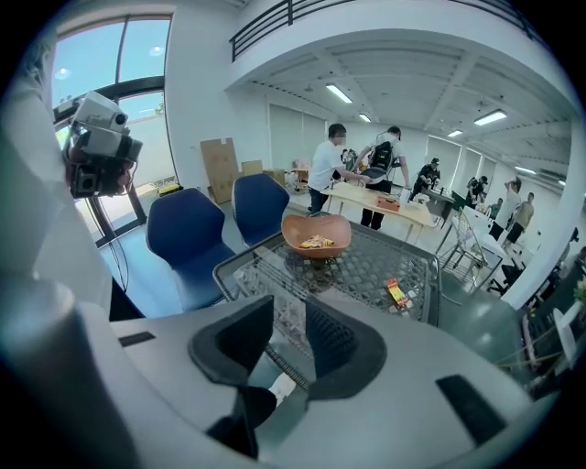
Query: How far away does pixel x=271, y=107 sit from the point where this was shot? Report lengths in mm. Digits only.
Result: 2925
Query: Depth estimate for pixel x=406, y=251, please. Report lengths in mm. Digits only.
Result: 480
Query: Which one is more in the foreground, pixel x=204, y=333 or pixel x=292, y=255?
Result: pixel x=204, y=333
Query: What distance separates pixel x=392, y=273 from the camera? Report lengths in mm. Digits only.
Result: 398
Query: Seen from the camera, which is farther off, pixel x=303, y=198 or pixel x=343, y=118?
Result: pixel x=343, y=118
